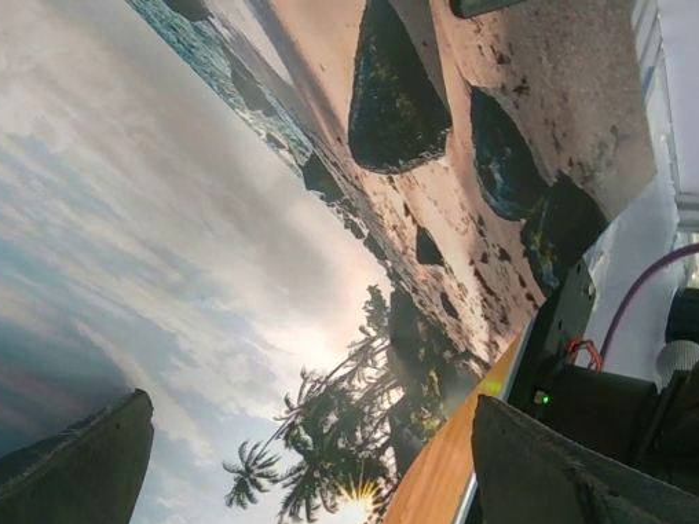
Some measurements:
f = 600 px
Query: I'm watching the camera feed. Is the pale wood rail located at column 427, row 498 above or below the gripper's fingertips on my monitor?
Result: The pale wood rail located at column 427, row 498 appears below the gripper's fingertips in the camera image.
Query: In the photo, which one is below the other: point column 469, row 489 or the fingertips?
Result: In the photo, point column 469, row 489 is below the fingertips.
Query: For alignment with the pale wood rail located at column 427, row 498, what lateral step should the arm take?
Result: Looks like 0.059 m right.
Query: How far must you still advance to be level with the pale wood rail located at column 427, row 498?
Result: 0.042 m ahead.
